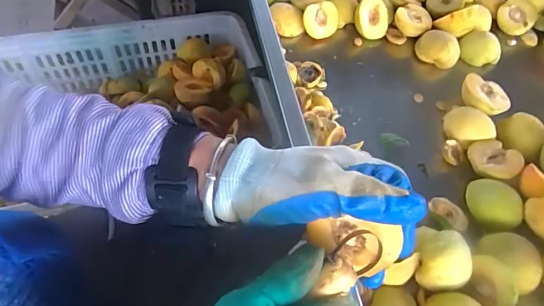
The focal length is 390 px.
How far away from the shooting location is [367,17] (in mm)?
578

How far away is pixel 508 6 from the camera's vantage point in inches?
24.19

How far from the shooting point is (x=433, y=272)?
33.8 cm

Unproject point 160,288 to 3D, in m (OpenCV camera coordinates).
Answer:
(-0.101, 0.122, 0.356)

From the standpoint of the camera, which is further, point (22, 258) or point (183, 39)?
point (183, 39)

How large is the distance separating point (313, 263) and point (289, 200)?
42 mm

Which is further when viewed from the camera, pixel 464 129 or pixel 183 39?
pixel 183 39

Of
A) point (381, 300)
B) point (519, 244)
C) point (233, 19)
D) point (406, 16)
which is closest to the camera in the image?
point (381, 300)

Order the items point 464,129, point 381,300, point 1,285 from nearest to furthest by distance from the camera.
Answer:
point 1,285
point 381,300
point 464,129

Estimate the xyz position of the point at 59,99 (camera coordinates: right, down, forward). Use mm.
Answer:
(-149, -37, 277)

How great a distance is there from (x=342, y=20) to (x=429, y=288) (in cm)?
41.2

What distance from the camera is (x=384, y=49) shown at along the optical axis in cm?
58.7

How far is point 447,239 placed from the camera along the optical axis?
1.135 ft

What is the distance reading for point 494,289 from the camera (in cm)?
34.8

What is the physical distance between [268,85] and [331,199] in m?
0.491

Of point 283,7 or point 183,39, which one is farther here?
point 183,39

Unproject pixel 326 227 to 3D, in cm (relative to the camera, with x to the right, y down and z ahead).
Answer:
(3.6, 4.9, 25.7)

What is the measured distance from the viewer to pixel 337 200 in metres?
0.222

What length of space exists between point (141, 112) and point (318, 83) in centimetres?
30.0

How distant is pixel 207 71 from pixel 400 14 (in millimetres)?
347

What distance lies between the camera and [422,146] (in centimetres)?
49.0

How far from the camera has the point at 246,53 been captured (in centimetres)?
81.0

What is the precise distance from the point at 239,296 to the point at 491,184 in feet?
1.115
